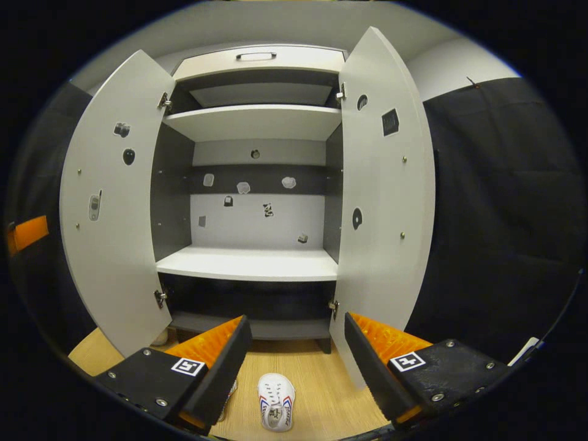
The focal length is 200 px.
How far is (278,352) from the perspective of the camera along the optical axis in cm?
48.0

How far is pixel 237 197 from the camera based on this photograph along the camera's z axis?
0.68 metres

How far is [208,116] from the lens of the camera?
1.398ft

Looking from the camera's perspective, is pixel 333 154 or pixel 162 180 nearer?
pixel 162 180

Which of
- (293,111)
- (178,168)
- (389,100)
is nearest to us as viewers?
(389,100)

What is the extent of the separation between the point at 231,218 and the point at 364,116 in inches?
22.77

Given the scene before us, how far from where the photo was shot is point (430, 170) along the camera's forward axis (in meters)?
0.17

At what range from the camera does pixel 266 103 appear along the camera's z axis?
646 mm

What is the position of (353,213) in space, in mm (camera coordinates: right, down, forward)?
(117, -16, 371)

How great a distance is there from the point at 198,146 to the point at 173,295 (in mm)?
620

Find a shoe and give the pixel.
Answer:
(276,402)

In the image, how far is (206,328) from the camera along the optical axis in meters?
0.42

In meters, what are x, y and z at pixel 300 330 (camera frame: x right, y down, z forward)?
(0.018, 0.346, 0.460)

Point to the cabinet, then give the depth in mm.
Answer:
(249, 264), 489 mm

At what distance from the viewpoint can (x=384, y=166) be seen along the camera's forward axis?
25.3cm

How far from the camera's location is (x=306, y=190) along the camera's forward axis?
2.301 feet

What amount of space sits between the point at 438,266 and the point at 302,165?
91.0cm

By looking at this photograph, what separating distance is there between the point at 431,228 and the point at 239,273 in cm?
39.8

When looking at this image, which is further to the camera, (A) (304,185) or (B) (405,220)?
(A) (304,185)
